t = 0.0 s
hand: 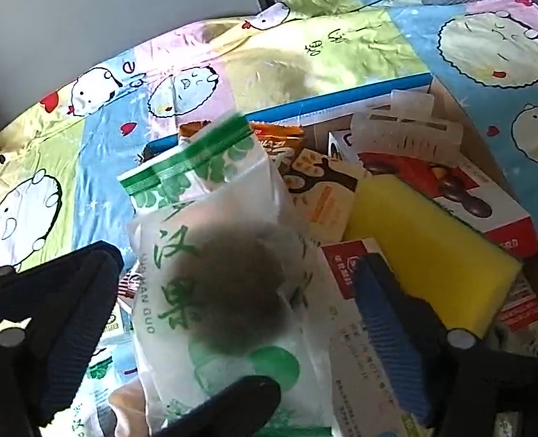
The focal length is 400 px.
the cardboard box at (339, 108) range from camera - 28 cm
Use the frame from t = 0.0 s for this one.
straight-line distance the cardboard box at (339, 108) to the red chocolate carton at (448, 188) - 10 cm
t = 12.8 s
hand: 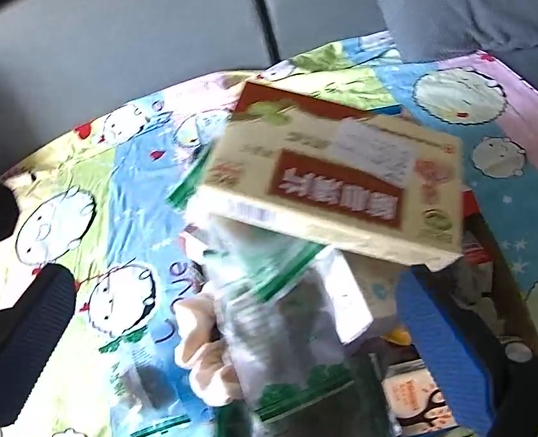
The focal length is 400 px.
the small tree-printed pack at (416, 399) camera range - 22 cm
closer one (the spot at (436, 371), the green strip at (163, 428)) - the spot at (436, 371)
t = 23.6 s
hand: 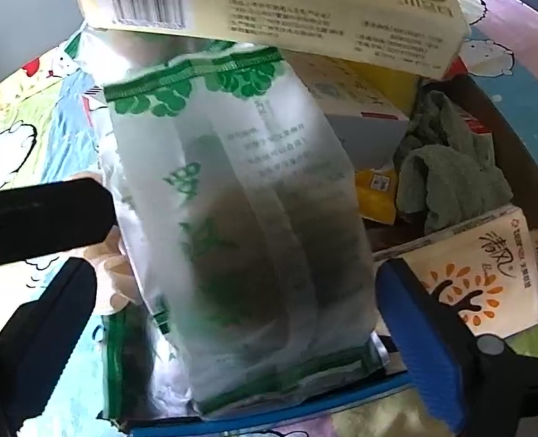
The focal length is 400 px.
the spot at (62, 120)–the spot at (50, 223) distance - 47 cm
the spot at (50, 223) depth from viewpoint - 9 cm
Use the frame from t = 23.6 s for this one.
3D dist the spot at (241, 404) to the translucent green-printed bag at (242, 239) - 7 cm
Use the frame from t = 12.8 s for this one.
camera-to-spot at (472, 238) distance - 31 cm
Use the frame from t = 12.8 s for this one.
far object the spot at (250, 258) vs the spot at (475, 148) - the spot at (475, 148)
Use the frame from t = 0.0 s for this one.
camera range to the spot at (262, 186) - 14 cm
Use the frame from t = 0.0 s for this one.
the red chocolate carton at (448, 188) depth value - 23 cm
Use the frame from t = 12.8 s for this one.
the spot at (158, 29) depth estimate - 59 cm
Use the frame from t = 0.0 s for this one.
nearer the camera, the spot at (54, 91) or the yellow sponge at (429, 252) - the yellow sponge at (429, 252)
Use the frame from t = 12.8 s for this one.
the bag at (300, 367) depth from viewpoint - 22 cm
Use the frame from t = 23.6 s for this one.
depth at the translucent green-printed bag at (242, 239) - 11 cm
